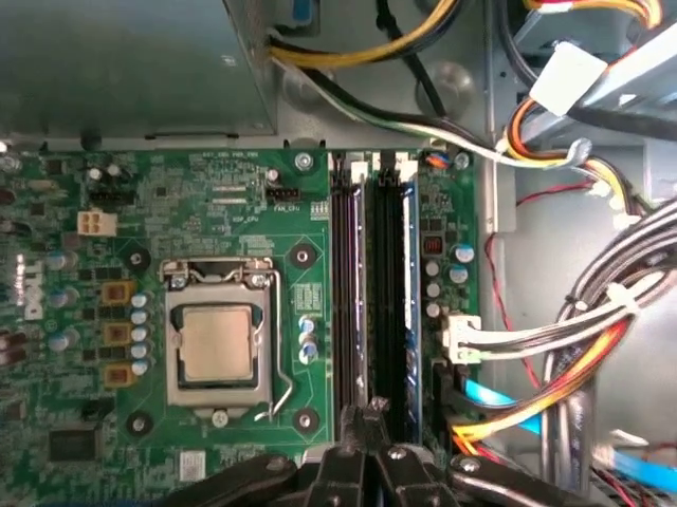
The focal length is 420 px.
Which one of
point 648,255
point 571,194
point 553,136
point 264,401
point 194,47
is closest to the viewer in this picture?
point 194,47

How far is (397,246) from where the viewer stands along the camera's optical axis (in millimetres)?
181

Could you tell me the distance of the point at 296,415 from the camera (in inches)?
7.50

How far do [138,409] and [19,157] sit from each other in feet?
0.415

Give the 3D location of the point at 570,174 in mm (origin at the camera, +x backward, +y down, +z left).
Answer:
(-208, -42, -117)

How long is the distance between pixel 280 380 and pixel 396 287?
6.7 cm

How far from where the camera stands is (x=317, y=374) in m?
0.192

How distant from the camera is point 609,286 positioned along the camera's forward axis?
144mm

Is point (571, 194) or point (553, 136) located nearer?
point (553, 136)

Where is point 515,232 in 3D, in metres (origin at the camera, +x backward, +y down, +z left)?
(-0.210, -0.013, -0.090)

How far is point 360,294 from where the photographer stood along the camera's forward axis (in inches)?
7.26

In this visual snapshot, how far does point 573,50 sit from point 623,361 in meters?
0.176

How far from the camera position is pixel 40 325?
18.8 centimetres

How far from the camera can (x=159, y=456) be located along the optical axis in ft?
0.620

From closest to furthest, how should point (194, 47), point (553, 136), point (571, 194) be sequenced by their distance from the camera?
point (194, 47) < point (553, 136) < point (571, 194)

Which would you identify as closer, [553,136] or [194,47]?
[194,47]

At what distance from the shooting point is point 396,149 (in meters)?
0.196

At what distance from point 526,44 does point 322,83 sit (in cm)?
9.7

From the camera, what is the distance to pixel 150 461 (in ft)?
0.619

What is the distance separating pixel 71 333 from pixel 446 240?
0.575 ft

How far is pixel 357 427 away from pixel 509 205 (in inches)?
5.16

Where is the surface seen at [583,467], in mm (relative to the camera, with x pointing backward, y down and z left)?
(-139, 70, -83)

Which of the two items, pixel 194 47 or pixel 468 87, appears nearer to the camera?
pixel 194 47
